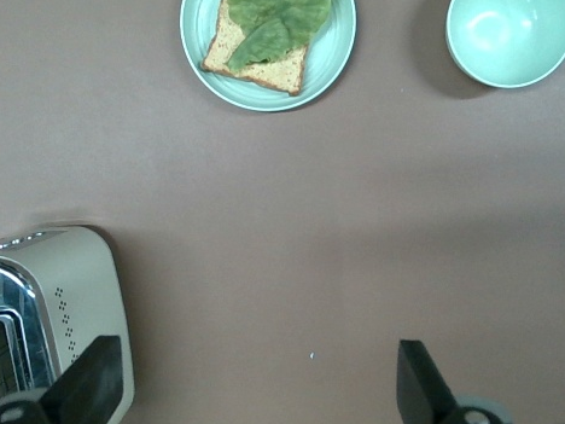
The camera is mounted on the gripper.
Along the camera's viewing axis, pixel <343, 294> is 57.6cm out.
Along the camera's viewing axis, pixel <132, 128> is 56.2cm out.
Along the camera's viewing axis, pixel <295, 372> is 59.2cm out.
Along the camera's viewing axis, pixel <549, 85> is 53.2cm out.
Along the camera's viewing axis, pixel <531, 12> is 50.1cm out.
Along the camera's viewing axis, pixel <417, 268> is 56.8cm out.
